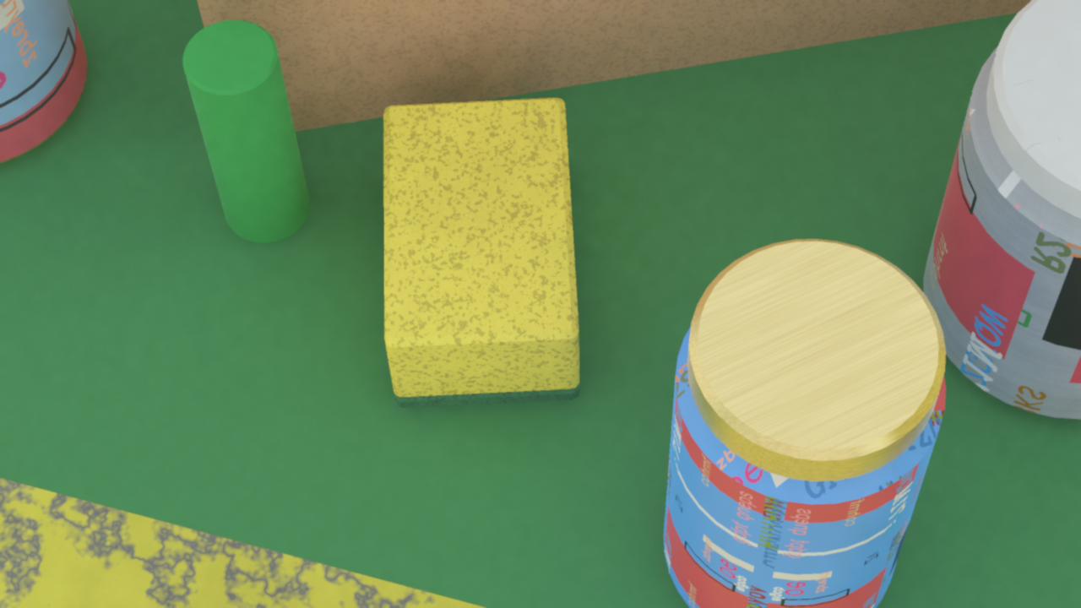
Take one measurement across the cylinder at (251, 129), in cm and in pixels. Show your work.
Physical size ≈ 2.7 cm
Opposite edges: (204, 143), (291, 119)
Apparent size = √((291 − 204)² + (143 − 119)²) = 90 px
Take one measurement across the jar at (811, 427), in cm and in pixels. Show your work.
Physical size ≈ 6.5 cm
Opposite edges: (672, 417), (935, 436)
Apparent size = √((935 − 672)² + (436 − 417)²) = 264 px
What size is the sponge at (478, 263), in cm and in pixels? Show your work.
Physical size ≈ 9.3 cm
Opposite edges: (470, 102), (485, 403)
Apparent size = √((485 − 470)² + (403 − 102)²) = 301 px
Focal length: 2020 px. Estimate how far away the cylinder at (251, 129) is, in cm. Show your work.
Depth = focal length × physical size ÷ apparent size = 2020 × 2.7 ÷ 90 = 60.6 cm
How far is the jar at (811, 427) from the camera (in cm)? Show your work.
Depth = focal length × physical size ÷ apparent size = 2020 × 6.5 ÷ 264 = 49.7 cm
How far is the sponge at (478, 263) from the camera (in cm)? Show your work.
Depth = focal length × physical size ÷ apparent size = 2020 × 9.3 ÷ 301 = 62.4 cm
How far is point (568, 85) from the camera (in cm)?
67.8
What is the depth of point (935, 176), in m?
0.656
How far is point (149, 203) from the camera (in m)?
0.657
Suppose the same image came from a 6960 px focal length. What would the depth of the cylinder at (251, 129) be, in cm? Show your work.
Depth = focal length × physical size ÷ apparent size = 6960 × 2.7 ÷ 90 = 208.8 cm
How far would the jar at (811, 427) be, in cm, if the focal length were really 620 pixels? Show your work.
Depth = focal length × physical size ÷ apparent size = 620 × 6.5 ÷ 264 = 15.3 cm
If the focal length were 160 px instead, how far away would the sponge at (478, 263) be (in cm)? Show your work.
Depth = focal length × physical size ÷ apparent size = 160 × 9.3 ÷ 301 = 4.9 cm
